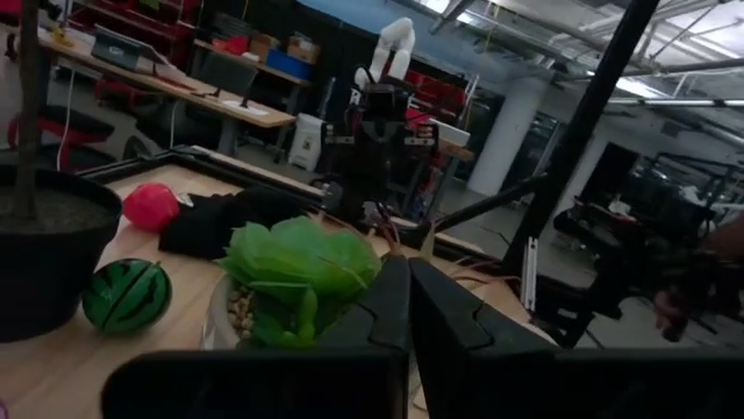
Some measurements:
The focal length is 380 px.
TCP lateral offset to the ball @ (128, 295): left 8.0 inches
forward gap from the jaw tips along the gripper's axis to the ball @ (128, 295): 6.0 inches
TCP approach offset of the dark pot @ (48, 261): 5.0 inches
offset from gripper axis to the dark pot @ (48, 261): left 9.1 inches, then down 2.4 inches
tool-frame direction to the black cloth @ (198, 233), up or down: down
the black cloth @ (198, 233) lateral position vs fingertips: left 9.1 inches
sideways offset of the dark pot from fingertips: left 9.1 inches
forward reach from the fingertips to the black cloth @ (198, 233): 13.0 inches
